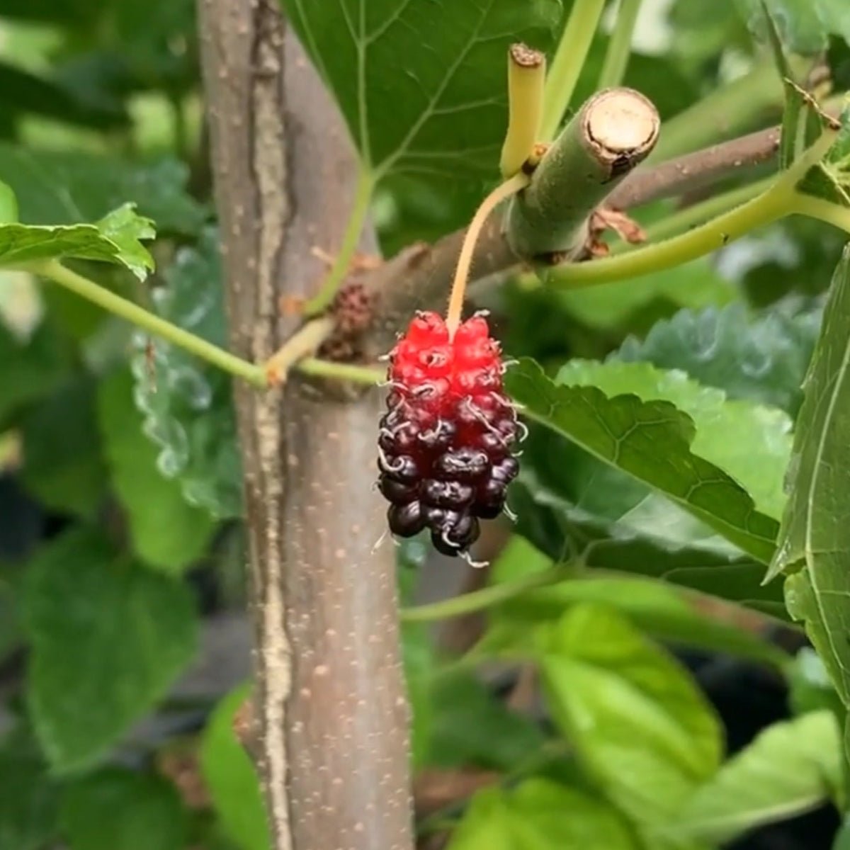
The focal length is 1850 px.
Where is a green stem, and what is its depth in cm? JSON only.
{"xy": [711, 229], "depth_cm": 19.9}
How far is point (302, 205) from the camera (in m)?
0.26
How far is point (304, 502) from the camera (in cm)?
24.6
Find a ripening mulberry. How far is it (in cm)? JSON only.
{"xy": [446, 433], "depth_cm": 18.3}
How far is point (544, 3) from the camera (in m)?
0.21
